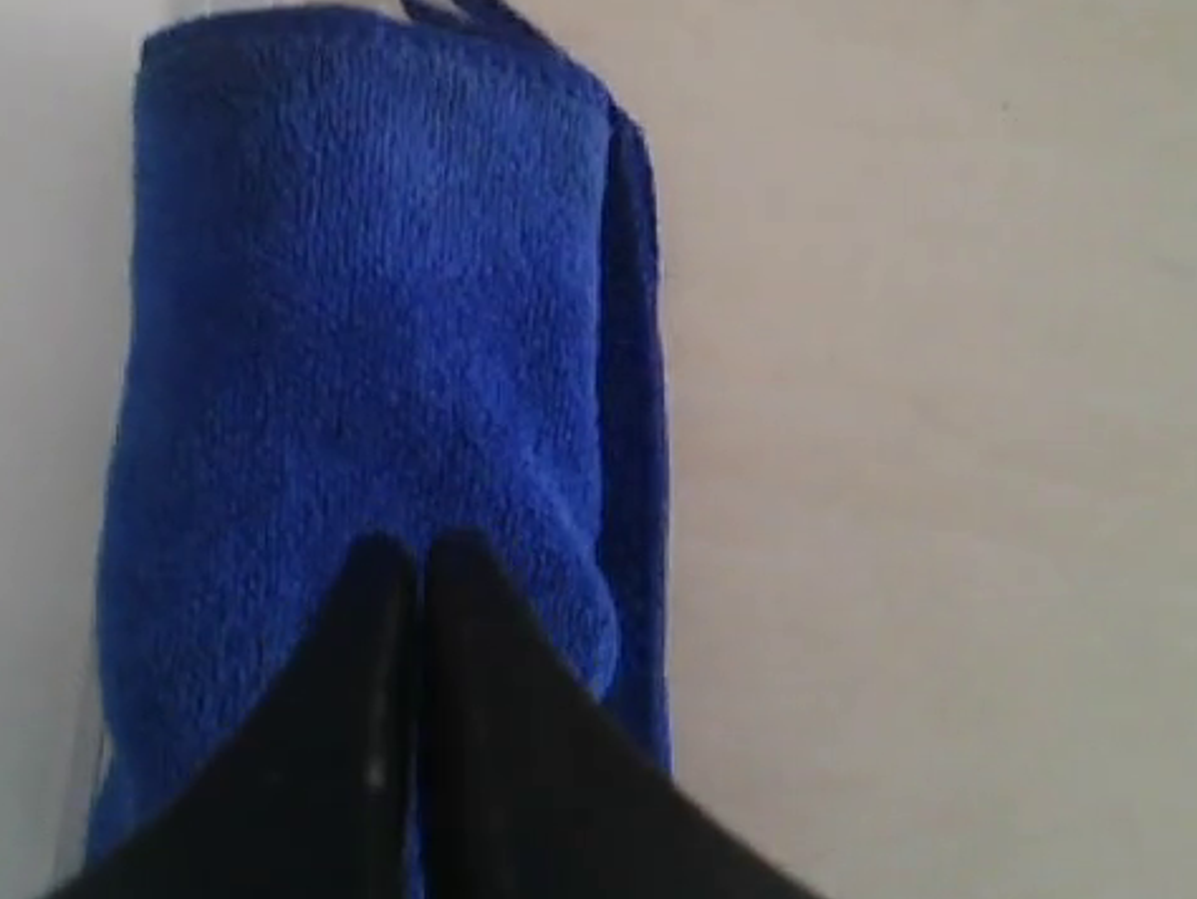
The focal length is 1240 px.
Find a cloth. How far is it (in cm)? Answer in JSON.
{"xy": [395, 273], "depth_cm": 15.2}
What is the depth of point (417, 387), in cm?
15.0
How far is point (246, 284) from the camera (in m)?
0.15
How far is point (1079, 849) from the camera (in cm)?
17.8
